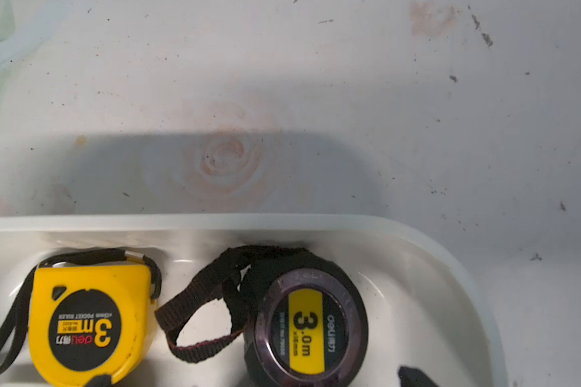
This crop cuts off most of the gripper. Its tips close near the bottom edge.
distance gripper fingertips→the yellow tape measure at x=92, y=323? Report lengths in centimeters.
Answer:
About 10.1 cm.
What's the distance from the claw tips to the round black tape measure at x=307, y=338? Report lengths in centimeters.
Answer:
About 6.4 cm.
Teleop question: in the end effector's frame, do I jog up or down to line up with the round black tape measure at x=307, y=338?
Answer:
Down.
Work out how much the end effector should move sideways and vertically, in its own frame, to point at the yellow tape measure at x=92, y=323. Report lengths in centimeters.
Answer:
Left: 7.3 cm / down: 4.0 cm.
